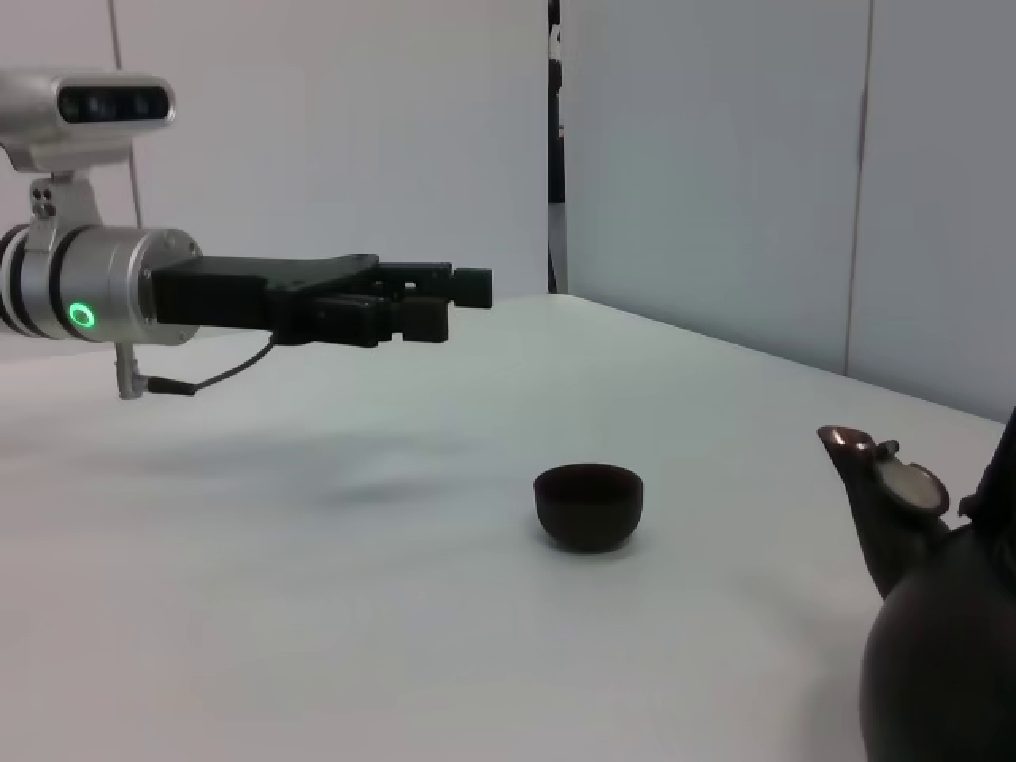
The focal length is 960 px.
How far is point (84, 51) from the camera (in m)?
0.756
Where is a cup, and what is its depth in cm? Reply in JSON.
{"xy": [589, 504], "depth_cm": 43.2}
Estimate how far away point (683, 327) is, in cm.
88.1
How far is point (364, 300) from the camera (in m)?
0.445
